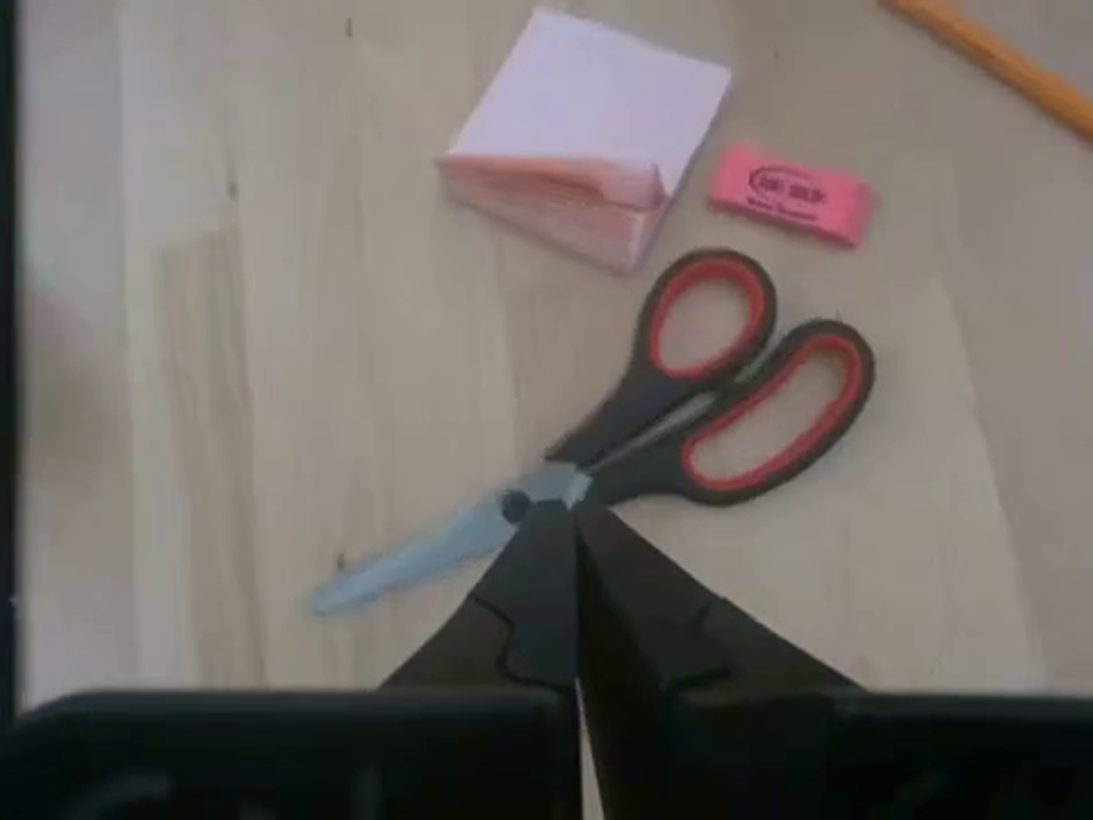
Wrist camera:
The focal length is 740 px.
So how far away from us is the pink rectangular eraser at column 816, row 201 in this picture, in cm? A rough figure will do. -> About 23 cm.
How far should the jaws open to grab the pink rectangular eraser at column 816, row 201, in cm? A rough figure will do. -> About 2 cm.
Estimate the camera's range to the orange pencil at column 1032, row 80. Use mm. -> About 233 mm.
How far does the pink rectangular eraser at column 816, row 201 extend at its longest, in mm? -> About 50 mm.
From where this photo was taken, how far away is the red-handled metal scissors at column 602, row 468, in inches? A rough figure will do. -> About 9 in.
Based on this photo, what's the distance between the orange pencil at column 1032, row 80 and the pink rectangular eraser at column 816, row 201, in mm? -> About 79 mm.
